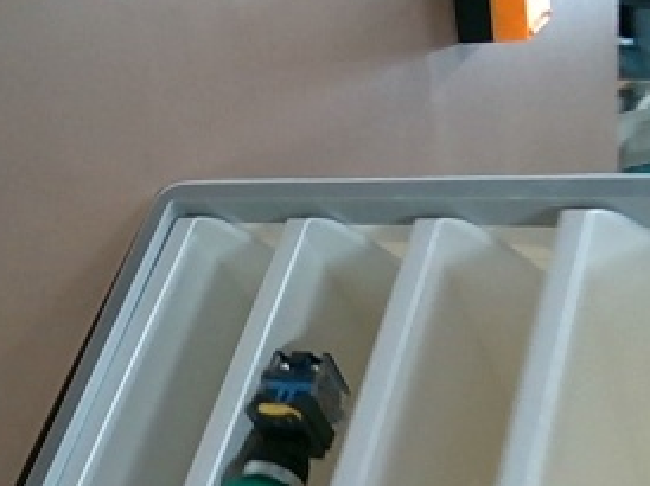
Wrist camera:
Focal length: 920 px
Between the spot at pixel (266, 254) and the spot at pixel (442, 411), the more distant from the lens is the spot at pixel (266, 254).
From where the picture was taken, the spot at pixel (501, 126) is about 101 cm away.
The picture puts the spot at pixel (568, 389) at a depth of 36 cm.
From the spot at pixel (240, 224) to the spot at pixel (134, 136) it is 7 cm.
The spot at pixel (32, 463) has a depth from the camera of 42 cm.
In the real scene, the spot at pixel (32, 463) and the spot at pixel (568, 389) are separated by 24 cm, point to point.
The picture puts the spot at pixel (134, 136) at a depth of 48 cm.
